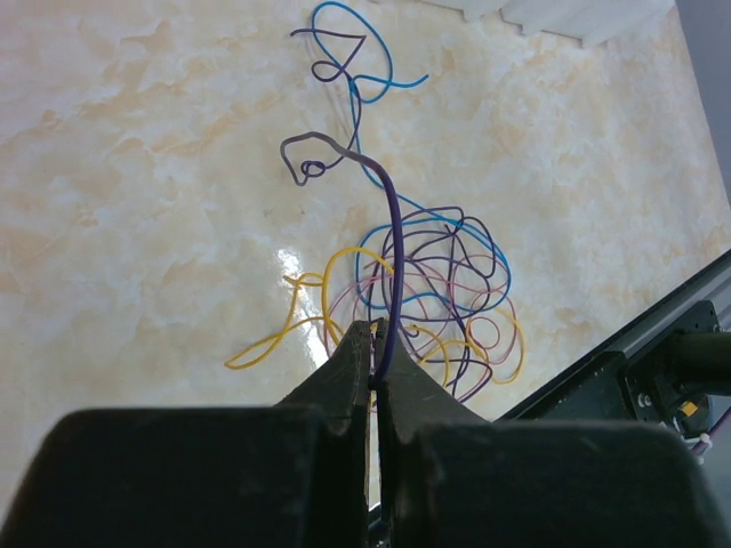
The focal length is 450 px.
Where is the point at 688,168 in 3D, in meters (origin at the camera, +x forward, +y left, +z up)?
(0.539, -0.387, 0.130)

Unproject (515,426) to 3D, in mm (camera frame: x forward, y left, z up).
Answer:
(33, -11, -11)

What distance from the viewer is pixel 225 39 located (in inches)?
10.32

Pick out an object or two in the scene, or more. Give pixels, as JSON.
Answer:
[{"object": "purple wire", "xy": [398, 224]}]

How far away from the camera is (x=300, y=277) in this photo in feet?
0.893

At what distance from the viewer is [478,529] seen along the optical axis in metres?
0.029

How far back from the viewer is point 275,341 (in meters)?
0.260

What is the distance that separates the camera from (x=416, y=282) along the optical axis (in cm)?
31.5

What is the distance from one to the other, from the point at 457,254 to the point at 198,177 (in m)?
0.189

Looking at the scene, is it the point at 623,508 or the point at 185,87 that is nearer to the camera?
the point at 623,508

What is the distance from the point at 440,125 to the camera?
34.1cm

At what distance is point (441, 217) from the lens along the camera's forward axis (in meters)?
0.333

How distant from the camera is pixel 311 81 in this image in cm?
28.8

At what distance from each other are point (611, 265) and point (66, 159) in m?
0.448

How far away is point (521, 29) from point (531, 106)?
0.073 m

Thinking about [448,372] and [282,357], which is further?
[448,372]

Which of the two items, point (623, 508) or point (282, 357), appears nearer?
point (623, 508)

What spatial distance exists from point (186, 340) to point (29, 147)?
0.118m
